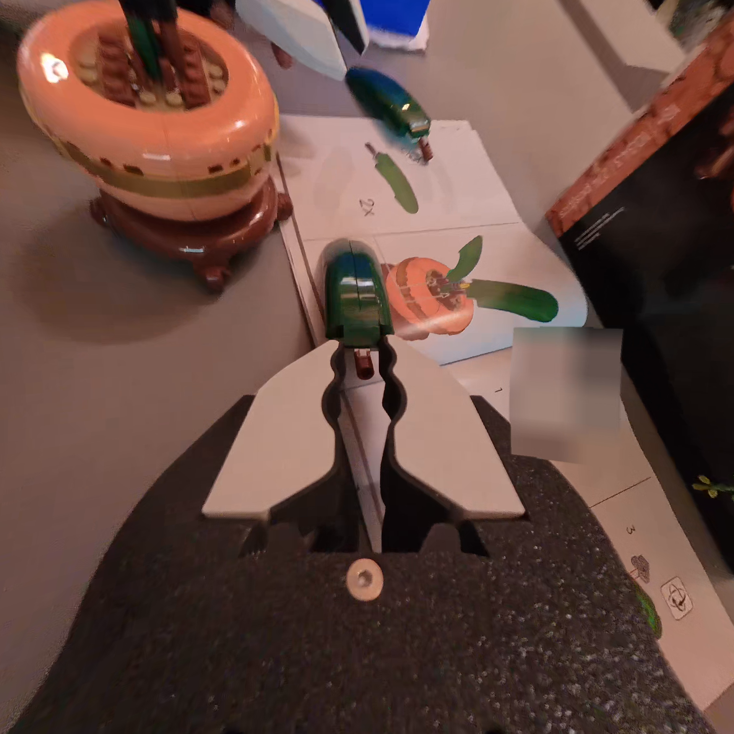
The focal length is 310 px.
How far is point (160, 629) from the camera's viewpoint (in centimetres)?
4.4

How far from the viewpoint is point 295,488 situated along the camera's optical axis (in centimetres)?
6.7

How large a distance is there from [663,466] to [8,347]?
1.137 feet

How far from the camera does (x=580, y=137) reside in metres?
0.293

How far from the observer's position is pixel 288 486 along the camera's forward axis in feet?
0.222

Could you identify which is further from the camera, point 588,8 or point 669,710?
point 588,8

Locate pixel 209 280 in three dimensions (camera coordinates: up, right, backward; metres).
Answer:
(0.041, -0.075, -0.147)

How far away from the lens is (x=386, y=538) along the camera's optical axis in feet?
0.462

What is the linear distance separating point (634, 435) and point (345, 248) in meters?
0.209

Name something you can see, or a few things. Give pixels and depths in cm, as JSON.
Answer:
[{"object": "orange pot", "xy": [159, 131], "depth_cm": 9.8}, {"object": "dark green leaf", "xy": [355, 294], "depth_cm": 14.9}, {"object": "open instruction booklet", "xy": [445, 190], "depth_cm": 22.5}]

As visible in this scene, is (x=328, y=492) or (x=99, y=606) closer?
(x=99, y=606)

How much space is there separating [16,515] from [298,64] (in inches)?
12.55

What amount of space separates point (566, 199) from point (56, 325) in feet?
1.035

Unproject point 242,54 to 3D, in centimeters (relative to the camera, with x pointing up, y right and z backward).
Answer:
(12.1, -4.8, -11.9)

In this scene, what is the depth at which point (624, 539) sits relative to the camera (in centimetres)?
16.7

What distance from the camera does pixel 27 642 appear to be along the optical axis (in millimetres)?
105

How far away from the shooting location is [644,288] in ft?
0.622
